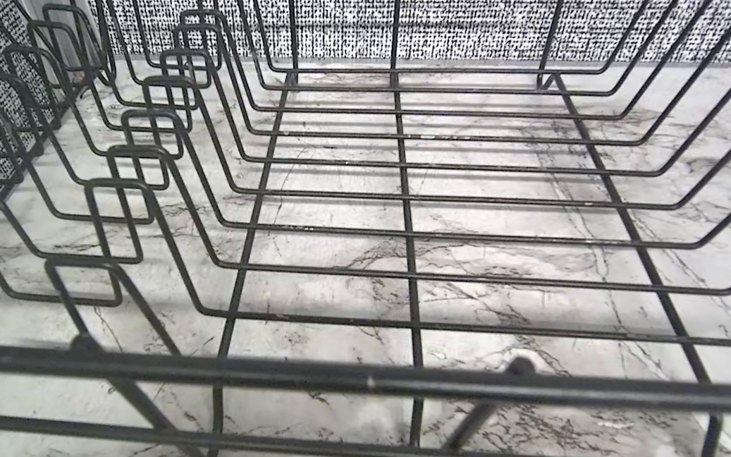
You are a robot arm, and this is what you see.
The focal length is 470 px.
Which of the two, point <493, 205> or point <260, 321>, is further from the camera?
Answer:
It's point <493, 205>.
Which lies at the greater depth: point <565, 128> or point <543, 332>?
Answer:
My answer is point <565, 128>.
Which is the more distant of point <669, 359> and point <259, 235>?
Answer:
Point <259, 235> is the farther one.
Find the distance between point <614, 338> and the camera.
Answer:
It's 0.230 m away.
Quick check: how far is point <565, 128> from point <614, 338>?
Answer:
Just about 0.160 m.
